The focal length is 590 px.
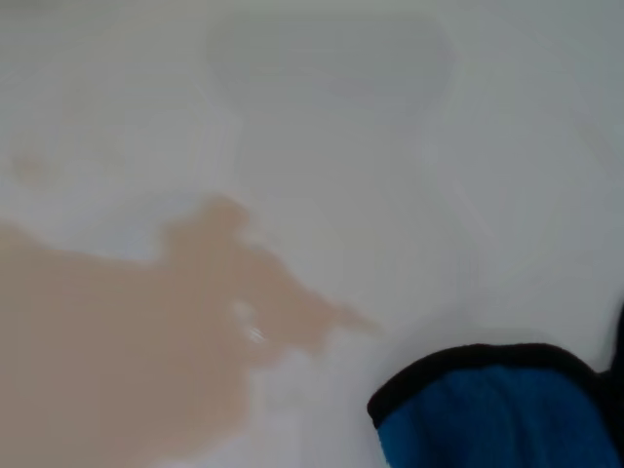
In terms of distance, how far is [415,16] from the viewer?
257mm

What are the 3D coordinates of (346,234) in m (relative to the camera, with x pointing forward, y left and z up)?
(0.229, -0.011, 0.000)

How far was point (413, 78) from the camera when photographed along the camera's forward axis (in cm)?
25.1

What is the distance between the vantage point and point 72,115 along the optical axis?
23.9cm

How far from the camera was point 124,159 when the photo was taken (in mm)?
235

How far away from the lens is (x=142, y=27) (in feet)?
0.824

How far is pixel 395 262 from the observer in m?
0.227

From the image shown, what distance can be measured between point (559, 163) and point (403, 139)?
0.065 metres

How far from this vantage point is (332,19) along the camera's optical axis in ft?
0.833

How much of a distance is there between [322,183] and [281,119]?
0.106 ft

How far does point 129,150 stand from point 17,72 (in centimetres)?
5.6

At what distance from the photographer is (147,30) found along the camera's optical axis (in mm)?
251

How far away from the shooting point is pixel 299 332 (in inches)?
8.56

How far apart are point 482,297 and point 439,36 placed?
0.114m

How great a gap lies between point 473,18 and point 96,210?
7.00 inches

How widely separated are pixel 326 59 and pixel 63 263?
13.2cm

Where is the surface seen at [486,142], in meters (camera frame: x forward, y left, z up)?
(0.245, -0.069, 0.038)

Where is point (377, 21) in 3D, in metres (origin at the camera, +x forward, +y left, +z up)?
(0.255, -0.025, 0.092)
